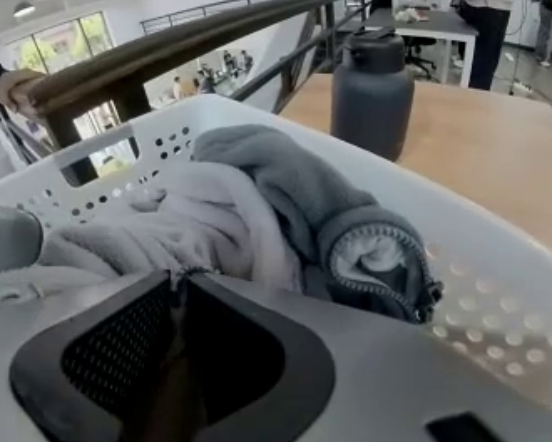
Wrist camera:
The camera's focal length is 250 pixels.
Depth of the dark bottle near x=373, y=94 from the viewer? Reply in plain English. It's 35.9 cm away.
Can you tell how far point x=37, y=190 is from the camera? Reply in plain English. It's about 15.7 cm away.
What distance is point x=370, y=22 from the camera at? Reply in plain English. About 159.0 cm.
How much distance lies between point x=365, y=104 and point x=278, y=5, point to point? Reply in plain English. It's about 60.9 cm.
